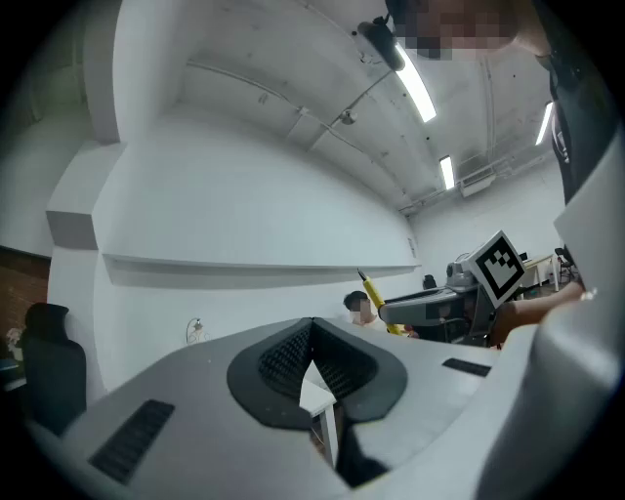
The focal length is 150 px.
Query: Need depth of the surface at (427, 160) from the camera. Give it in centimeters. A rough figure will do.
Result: 199 centimeters
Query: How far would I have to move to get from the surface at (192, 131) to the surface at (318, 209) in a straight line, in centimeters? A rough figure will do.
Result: 135 centimeters
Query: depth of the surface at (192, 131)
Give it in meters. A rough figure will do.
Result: 0.83 meters
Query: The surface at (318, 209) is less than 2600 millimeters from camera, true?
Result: yes
